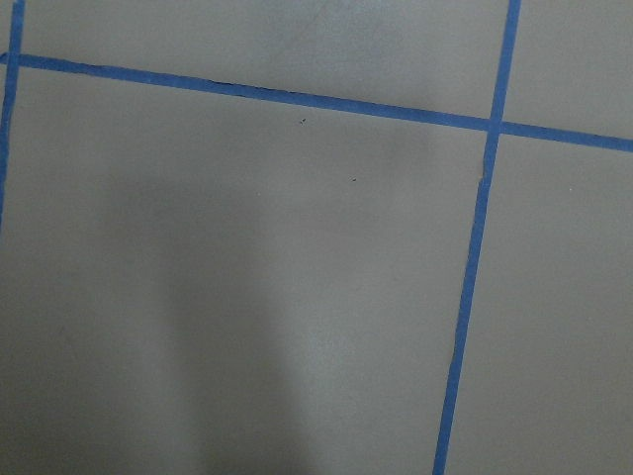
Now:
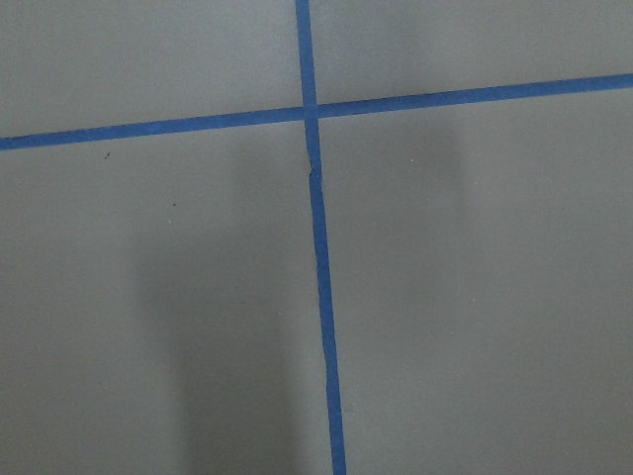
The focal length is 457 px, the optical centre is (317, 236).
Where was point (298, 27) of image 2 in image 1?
[501, 47]
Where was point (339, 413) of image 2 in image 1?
[455, 389]
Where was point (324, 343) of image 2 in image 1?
[457, 329]
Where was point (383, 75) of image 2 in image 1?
[564, 109]
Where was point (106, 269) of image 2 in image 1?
[278, 223]
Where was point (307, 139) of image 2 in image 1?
[485, 148]
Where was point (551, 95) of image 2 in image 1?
out of view
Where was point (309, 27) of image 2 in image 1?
[511, 49]
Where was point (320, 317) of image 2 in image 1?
[459, 305]
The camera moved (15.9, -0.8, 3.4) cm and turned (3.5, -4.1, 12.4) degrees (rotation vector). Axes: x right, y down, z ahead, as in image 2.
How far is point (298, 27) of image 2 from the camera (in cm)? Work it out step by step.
Match in image 1: (501, 47)
Lens distortion: small
With the camera's turn undone = (501, 47) rotated by (-3.5, 4.1, -12.4) degrees = (492, 36)
Parallax in x = 492 - 298 = 194 px
Pixels from centre = 492 - 317 = 175 px
Depth = (focal length * move right - pixels from centre * move ahead) / parallax = (457 * 15.9 - 175 * 3.4) / 194 = (7266.3 - 595) / 194 = 6671.3 / 194 = 34.4 cm
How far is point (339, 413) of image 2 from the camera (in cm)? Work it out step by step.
Match in image 1: (455, 389)
Lens distortion: small
With the camera's turn undone = (455, 389) rotated by (-3.5, 4.1, -12.4) degrees = (529, 386)
Parallax in x = 529 - 339 = 190 px
Pixels from centre = 529 - 317 = 212 px
Depth = (focal length * move right - pixels from centre * move ahead) / parallax = (457 * 15.9 - 212 * 3.4) / 190 = (7266.3 - 720.8) / 190 = 6545.5 / 190 = 34.5 cm
